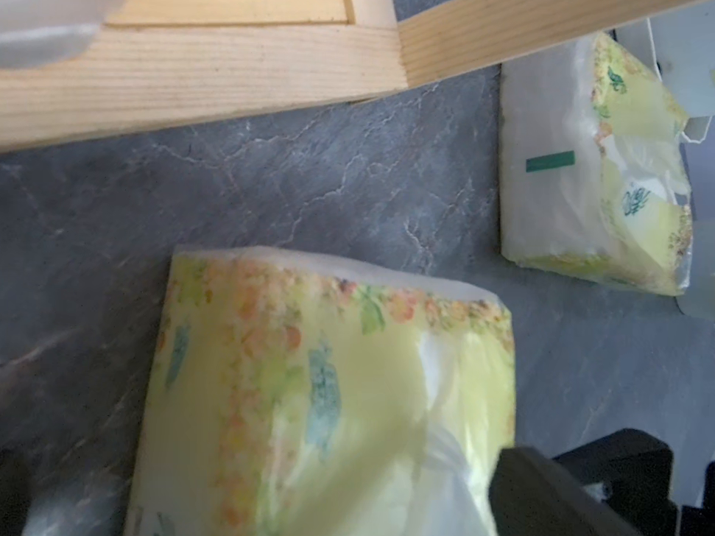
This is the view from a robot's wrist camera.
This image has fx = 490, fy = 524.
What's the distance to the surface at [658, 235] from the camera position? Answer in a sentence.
The distance between the lens and the surface at [658, 235] is 27 cm.
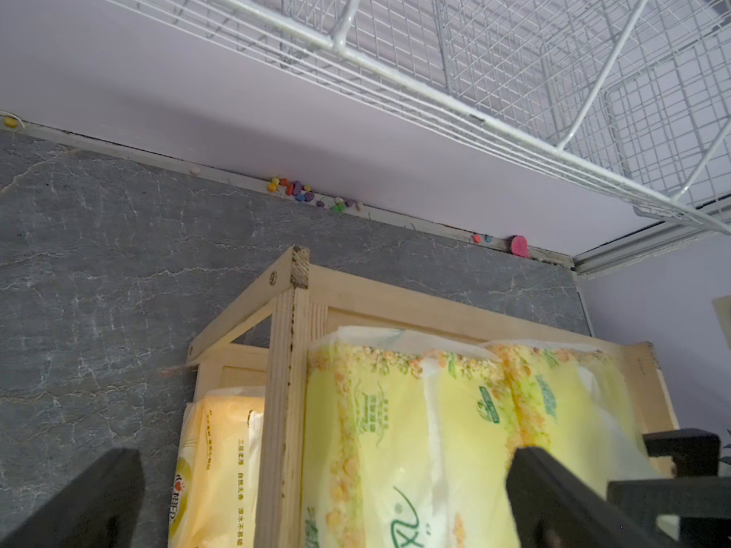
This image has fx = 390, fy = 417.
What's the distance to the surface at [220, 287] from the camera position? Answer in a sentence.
The distance between the lens and the surface at [220, 287] is 38 cm.
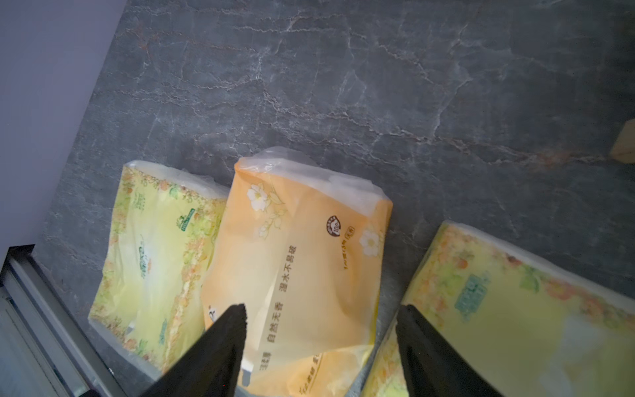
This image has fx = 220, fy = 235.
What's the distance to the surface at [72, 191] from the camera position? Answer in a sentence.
The distance between the lens and the surface at [72, 191] is 26 cm.
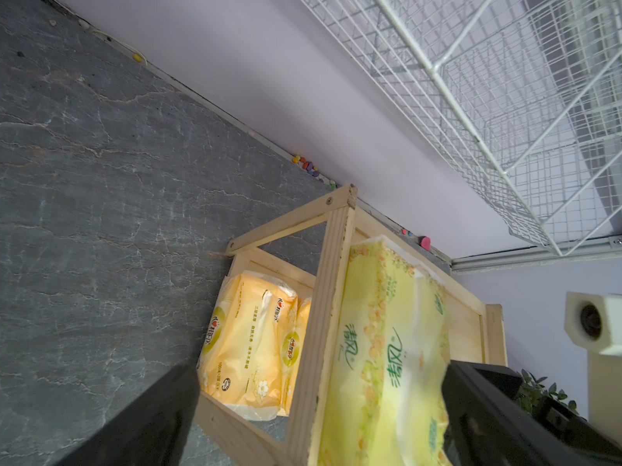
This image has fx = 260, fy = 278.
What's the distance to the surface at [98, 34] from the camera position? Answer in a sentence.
The distance between the lens and the surface at [98, 34] is 32 cm.
